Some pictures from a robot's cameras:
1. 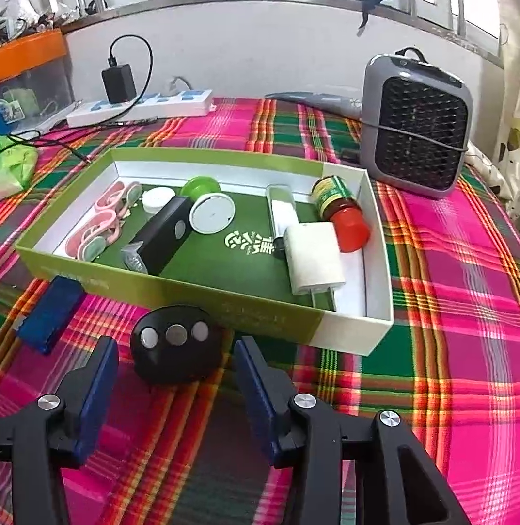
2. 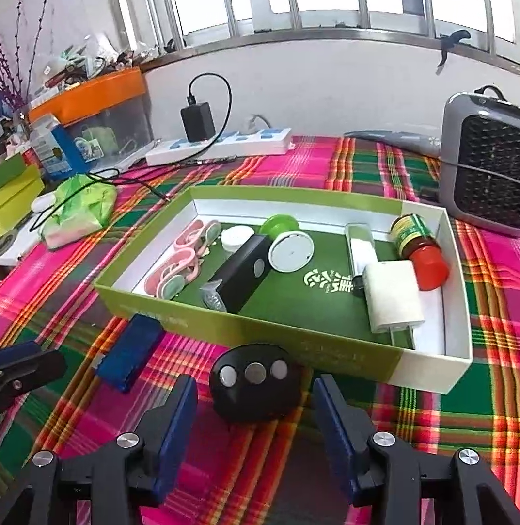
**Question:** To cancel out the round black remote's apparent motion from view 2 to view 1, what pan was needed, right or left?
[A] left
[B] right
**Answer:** A

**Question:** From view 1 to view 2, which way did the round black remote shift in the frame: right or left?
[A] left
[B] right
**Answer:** B

